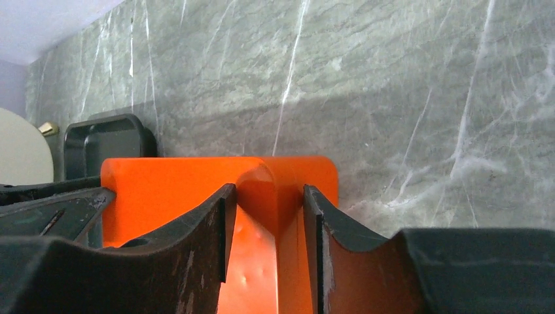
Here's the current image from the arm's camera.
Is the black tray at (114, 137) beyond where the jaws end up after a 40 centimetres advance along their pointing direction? No.
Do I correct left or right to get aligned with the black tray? The black tray? left.
